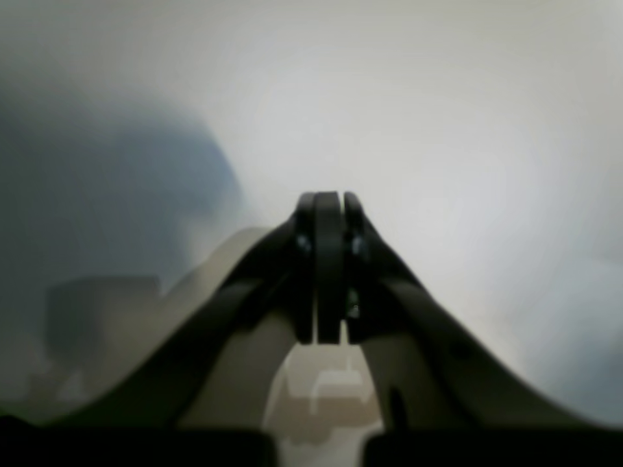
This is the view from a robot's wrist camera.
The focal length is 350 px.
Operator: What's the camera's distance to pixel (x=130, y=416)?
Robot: It's 2.0 in away.
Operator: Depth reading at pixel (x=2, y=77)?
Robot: I'd estimate 6.6 in.
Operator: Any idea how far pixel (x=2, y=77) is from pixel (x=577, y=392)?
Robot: The distance is about 11.4 in.
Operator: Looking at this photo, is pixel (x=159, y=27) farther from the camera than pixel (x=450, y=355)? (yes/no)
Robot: Yes
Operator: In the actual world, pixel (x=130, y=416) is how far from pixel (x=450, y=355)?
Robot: Somewhere around 2.0 in.
